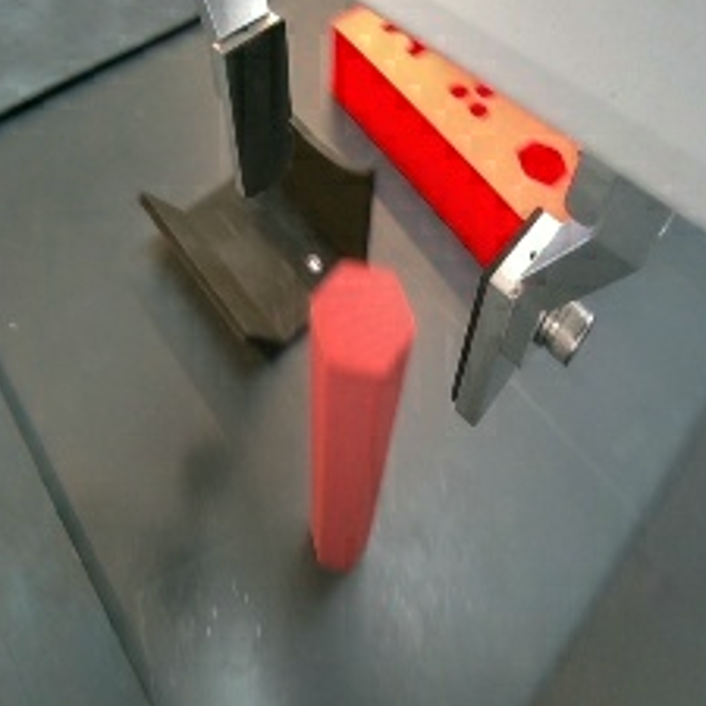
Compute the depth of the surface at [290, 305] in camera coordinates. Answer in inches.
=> about 13.0 in
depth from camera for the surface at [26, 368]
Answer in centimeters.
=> about 30.4 cm
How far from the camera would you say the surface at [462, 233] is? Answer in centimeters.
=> about 37.2 cm
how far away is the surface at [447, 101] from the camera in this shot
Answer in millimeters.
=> about 366 mm
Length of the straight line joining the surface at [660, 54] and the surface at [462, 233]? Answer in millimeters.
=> about 314 mm
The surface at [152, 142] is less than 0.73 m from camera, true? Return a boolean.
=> true
